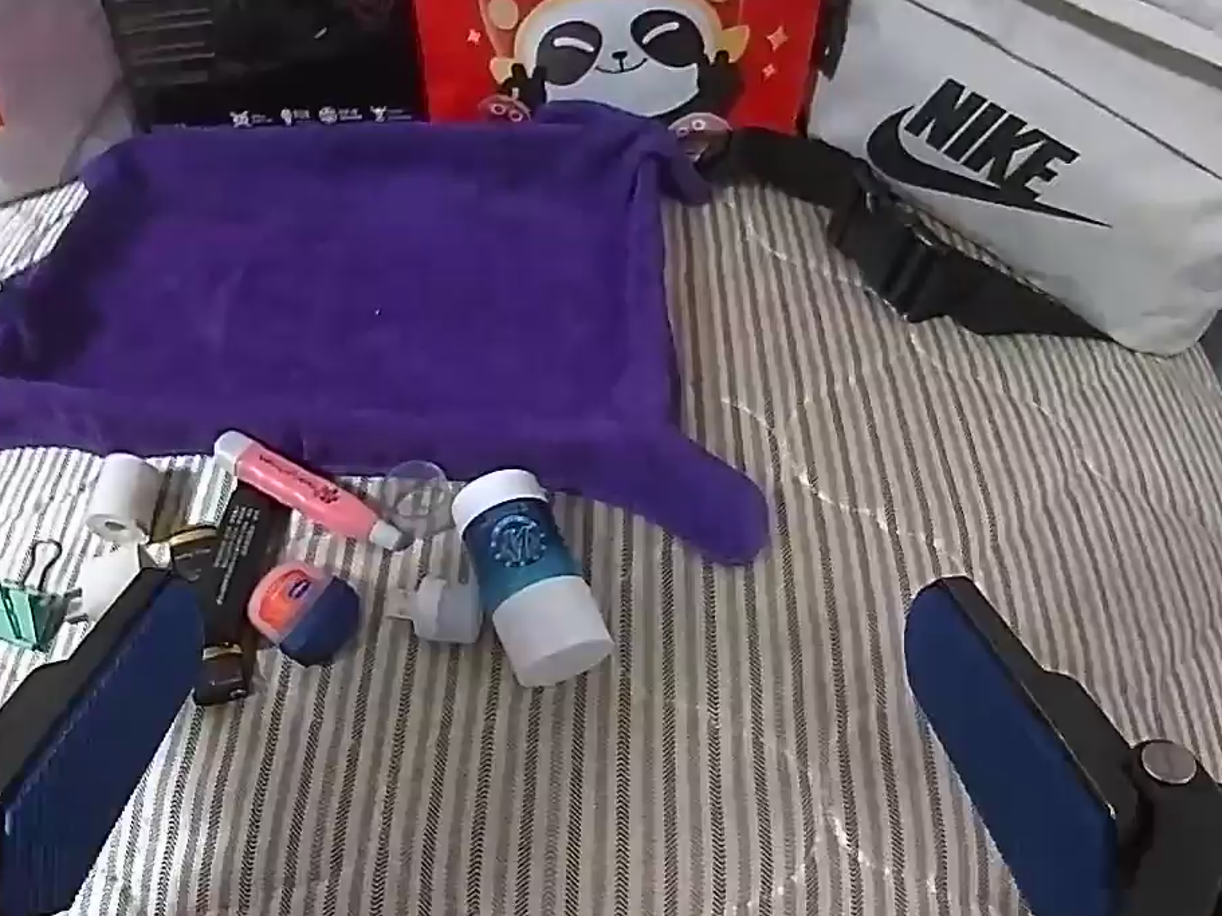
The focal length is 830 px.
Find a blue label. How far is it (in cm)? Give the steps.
Position in the image: (513, 541)
Opposite edges: (475, 566), (559, 534)
Apparent size = √((559 - 475)² + (566 - 534)²) = 90 px
Real size ≈ 3.2 cm
Depth = focal length · real size / apparent size = 830 · 3.2 / 90 = 29.5 cm
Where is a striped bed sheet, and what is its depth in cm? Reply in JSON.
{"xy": [691, 904], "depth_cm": 22.2}
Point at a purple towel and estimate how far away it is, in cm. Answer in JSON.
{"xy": [364, 298], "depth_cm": 41.2}
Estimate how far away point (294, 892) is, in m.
0.226
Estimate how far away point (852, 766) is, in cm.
25.3
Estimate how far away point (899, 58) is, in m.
0.401
